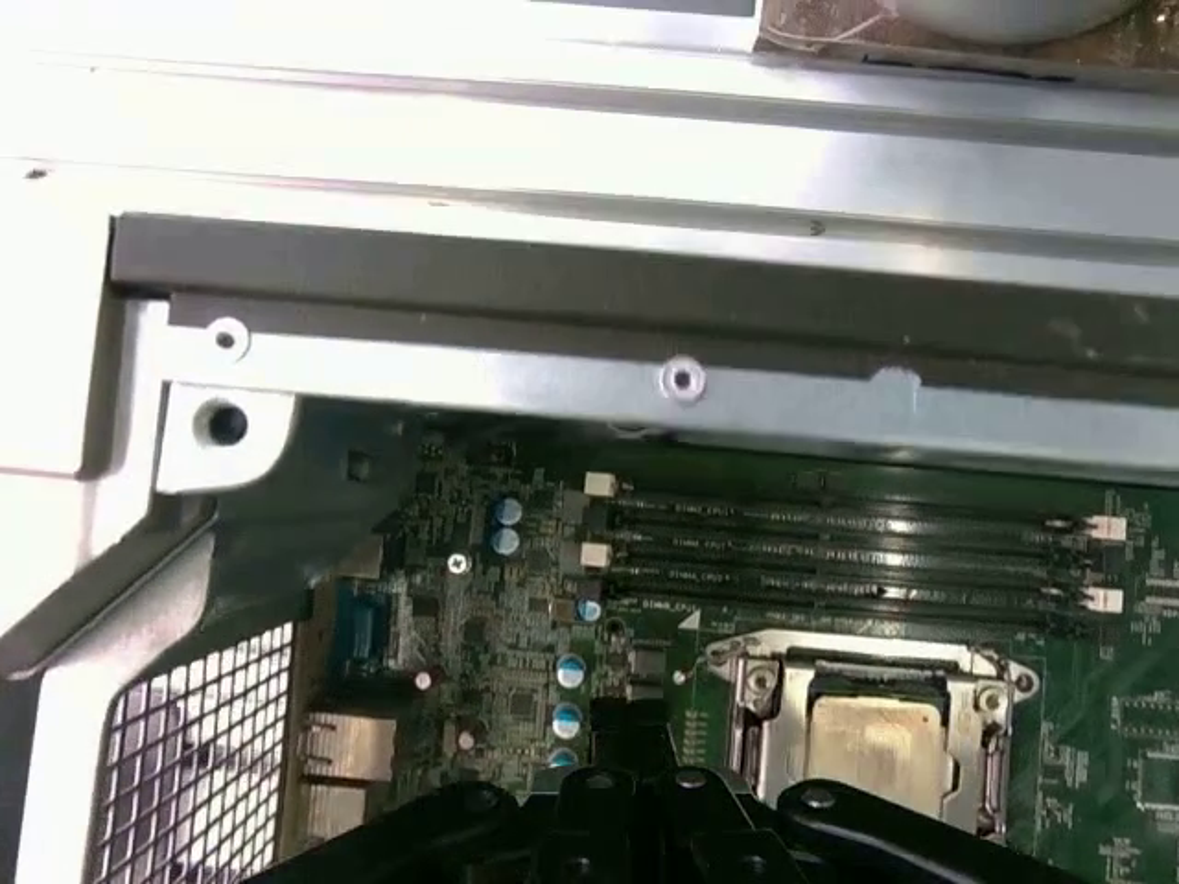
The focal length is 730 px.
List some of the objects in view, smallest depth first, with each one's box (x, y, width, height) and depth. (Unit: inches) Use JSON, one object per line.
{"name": "silver metal screw", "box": [660, 355, 46, 50], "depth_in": 3.1}
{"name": "silver metal screw", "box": [206, 317, 45, 46], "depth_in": 3.2}
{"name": "silver metal screw", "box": [801, 786, 35, 24], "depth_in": 4.3}
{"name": "silver metal screw", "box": [674, 770, 33, 20], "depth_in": 4.6}
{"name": "blue silver capacitor", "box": [556, 654, 30, 35], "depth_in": 8.5}
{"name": "blue silver capacitor", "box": [551, 704, 31, 36], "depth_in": 8.5}
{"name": "silver metal screw", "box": [976, 687, 30, 26], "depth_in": 8.5}
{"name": "blue silver capacitor", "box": [575, 599, 27, 23], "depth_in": 8.5}
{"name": "blue silver capacitor", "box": [490, 527, 31, 29], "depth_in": 8.6}
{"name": "blue silver capacitor", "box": [492, 497, 31, 30], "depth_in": 8.6}
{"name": "green motherboard", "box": [341, 429, 838, 455], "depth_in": 8.9}

